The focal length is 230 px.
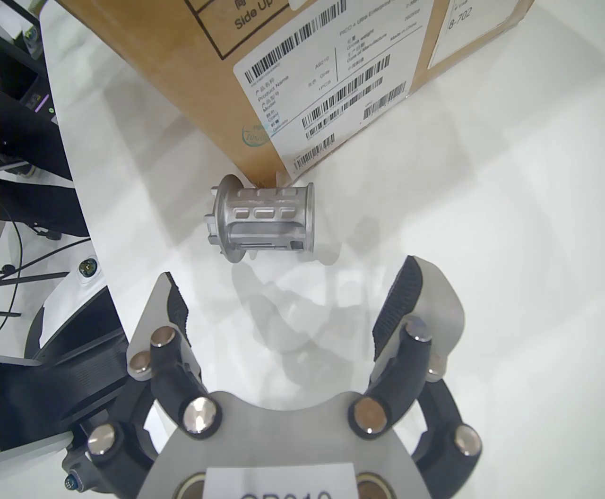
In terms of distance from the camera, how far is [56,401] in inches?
19.92

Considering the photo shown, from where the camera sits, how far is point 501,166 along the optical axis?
5.67 inches

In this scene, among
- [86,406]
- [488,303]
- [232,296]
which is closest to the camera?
[488,303]

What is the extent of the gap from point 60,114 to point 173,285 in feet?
1.161

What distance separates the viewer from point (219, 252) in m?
0.193

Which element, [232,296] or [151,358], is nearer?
[151,358]

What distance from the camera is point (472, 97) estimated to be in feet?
0.497

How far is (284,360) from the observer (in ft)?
0.563

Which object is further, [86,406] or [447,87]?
[86,406]

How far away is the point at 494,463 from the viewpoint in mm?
130

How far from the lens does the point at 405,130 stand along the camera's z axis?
16.2 cm

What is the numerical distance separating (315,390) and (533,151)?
22.6 cm

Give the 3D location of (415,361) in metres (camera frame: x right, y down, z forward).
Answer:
(0.036, 0.034, 0.067)

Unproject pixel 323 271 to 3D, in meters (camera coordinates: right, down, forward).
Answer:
(0.020, 0.017, 0.169)

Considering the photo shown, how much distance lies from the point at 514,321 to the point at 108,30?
0.737ft

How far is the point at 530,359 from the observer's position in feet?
0.429

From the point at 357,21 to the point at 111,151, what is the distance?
0.887 ft

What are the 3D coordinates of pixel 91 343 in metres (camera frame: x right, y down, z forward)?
(-0.549, 0.251, 0.589)

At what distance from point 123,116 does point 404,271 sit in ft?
1.023

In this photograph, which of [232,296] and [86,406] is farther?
[86,406]

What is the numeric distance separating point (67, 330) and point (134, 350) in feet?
2.532

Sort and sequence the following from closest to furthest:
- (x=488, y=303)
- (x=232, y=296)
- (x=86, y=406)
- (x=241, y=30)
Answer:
1. (x=241, y=30)
2. (x=488, y=303)
3. (x=232, y=296)
4. (x=86, y=406)

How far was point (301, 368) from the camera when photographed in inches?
6.60
